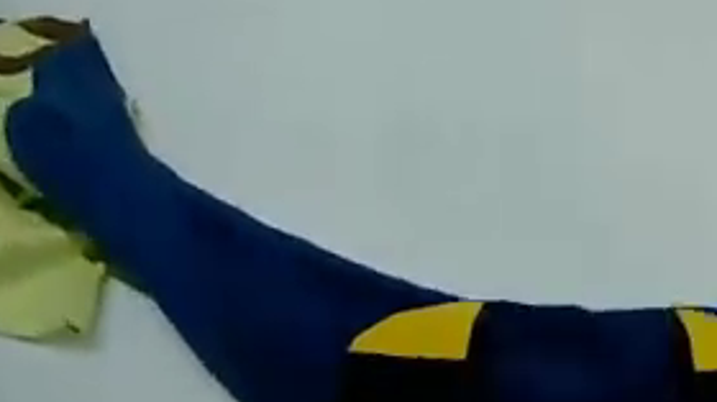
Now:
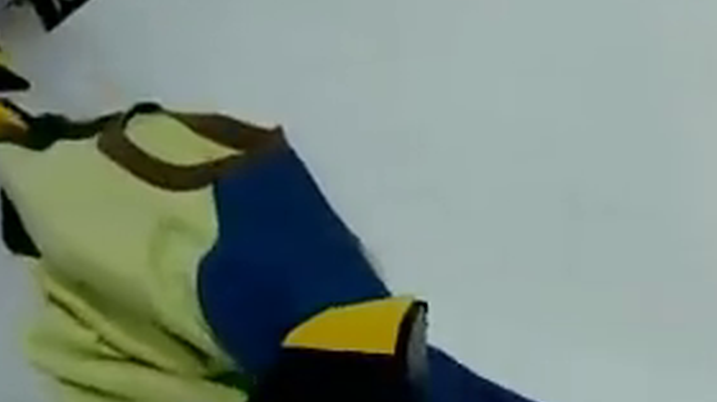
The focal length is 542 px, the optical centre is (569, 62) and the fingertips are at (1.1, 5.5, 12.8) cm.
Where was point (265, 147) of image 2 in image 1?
[73, 37]
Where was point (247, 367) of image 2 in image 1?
[44, 193]
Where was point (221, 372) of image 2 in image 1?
[29, 200]
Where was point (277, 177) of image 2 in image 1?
[80, 59]
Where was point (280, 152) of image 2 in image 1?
[85, 40]
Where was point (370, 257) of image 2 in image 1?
[135, 112]
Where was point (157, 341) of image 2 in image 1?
out of view
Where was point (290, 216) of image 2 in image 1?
[85, 86]
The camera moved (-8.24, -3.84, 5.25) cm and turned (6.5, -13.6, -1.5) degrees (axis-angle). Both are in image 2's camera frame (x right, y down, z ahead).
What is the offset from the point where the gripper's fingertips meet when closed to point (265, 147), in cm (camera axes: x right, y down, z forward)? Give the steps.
Same point in image 1: (73, 37)
Lens distortion: too large to triangulate
Depth by eye ≈ 24.2 cm
Right of the camera ≈ -15.5 cm
Down from the camera ≈ 4.3 cm
From the fingertips = (right, down, depth) − fingertips = (-15.5, 4.3, 24.2) − (1.1, 5.5, 12.8) = (-16.6, -1.2, 11.4) cm
Would the fingertips close on that exact spot? no
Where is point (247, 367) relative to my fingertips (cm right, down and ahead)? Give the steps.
Same point in image 1: (44, 193)
Lens distortion: too large to triangulate
Depth by eye ≈ 13.5 cm
Right of the camera ≈ -10.7 cm
Down from the camera ≈ 10.1 cm
From the fingertips = (right, down, depth) − fingertips = (-10.7, 10.1, 13.5) − (1.1, 5.5, 12.8) = (-11.8, 4.6, 0.7) cm
Would the fingertips close on that exact spot? no
